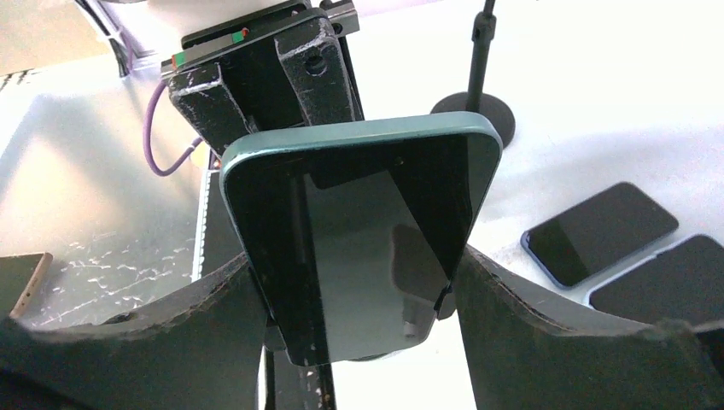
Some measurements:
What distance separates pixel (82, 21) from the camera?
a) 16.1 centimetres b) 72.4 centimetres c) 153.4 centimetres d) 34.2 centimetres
b
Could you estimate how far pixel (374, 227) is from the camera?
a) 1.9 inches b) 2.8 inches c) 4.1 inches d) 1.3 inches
c
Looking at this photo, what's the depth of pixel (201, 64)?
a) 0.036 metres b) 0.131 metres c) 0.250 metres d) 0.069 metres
b
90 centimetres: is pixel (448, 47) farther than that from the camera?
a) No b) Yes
a
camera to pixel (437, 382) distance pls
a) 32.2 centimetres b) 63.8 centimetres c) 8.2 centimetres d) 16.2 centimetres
a
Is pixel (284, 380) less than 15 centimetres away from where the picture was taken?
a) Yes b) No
b
